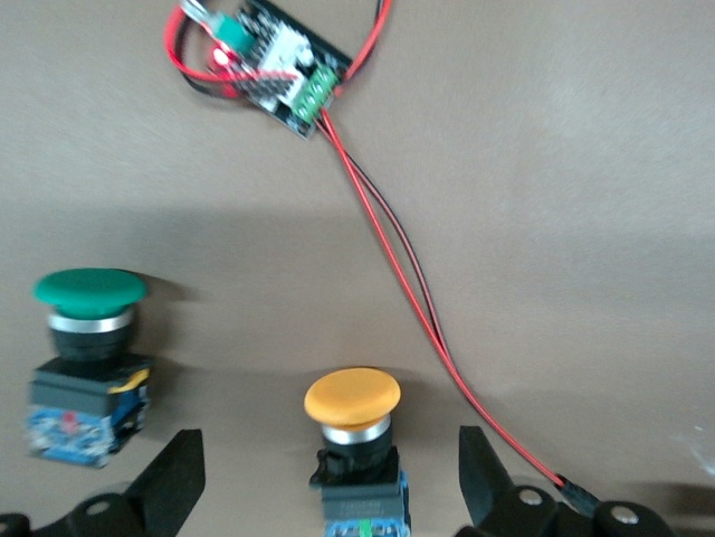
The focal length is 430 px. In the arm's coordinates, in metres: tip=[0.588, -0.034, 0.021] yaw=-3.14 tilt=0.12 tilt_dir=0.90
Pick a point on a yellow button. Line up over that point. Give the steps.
Yellow button: pixel (354, 449)
Going straight down, the gripper lands at: (335, 429)
Gap right in the image ~ 0.007 m
Gap up in the image ~ -0.010 m
Image right, in the arm's axes = (cos(yaw), sin(yaw)) = (cos(-3.14), sin(-3.14)) = (-1.000, -0.002)
Image up, in the arm's axes = (-sin(yaw), cos(yaw)) = (0.002, -1.000)
Move = gap right * image right + gap up * image up = 0.007 * (-1.000, -0.002) + (-0.010) * (0.002, -1.000) = (-0.007, 0.010) m
Target = tip + move = (0.588, -0.034) + (-0.007, 0.010) = (0.581, -0.024) m
Length of the move = sqrt((-0.007)**2 + 0.010**2) = 0.012 m
Lined up to begin with (within 0.02 m)? 0.012 < 0.02, so yes
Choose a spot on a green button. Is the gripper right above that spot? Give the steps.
Green button: pixel (88, 363)
Going straight down, the gripper lands at: (335, 429)
Gap right in the image ~ -0.104 m
Gap up in the image ~ 0.024 m
Image right, in the arm's axes = (cos(yaw), sin(yaw)) = (cos(-3.14), sin(-3.14)) = (-1.000, -0.002)
Image up, in the arm's axes = (-sin(yaw), cos(yaw)) = (0.002, -1.000)
Move = gap right * image right + gap up * image up = -0.104 * (-1.000, -0.002) + 0.024 * (0.002, -1.000) = (0.104, -0.024) m
Target = tip + move = (0.588, -0.034) + (0.104, -0.024) = (0.692, -0.058) m
Length of the move = sqrt(0.104**2 + (-0.024)**2) = 0.107 m
Lined up (within 0.02 m)? 0.107 >= 0.02, so no
